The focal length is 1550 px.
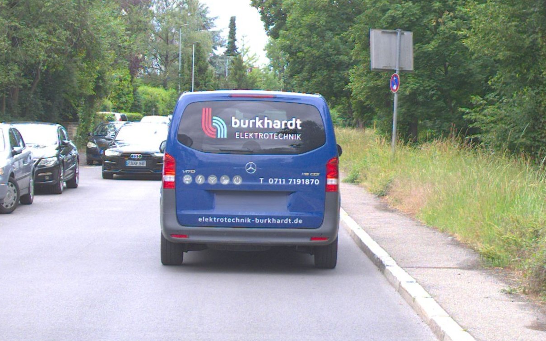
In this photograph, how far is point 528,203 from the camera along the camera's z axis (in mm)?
18123

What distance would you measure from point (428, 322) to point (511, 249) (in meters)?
4.52

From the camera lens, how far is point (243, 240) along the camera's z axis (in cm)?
1510

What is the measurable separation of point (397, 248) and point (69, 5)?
3413cm

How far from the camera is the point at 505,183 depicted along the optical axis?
829 inches

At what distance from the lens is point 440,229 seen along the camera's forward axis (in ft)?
71.6

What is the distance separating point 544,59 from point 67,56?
24.8 metres

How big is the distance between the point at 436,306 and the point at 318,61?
209 feet

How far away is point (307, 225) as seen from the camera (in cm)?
1510

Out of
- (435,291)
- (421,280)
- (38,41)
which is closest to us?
(435,291)

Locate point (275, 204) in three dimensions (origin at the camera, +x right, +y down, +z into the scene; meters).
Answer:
(0.03, 0.32, 15.04)

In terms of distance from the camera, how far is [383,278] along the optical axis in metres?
15.7

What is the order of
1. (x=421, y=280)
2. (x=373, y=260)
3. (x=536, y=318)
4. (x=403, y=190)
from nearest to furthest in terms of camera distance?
1. (x=536, y=318)
2. (x=421, y=280)
3. (x=373, y=260)
4. (x=403, y=190)

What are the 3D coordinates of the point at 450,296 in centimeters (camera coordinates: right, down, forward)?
(154, 108, 1340)

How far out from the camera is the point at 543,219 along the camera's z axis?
16250 mm

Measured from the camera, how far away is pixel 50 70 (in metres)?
55.4

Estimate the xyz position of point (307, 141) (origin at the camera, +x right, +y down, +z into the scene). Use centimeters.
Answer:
(34, -28, 1512)

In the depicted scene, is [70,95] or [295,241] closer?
[295,241]

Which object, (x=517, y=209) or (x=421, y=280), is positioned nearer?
(x=421, y=280)

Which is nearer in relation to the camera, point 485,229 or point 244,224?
point 244,224

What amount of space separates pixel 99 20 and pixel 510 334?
43.2m

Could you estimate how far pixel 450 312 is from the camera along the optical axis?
1225 cm

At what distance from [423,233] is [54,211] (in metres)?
7.16
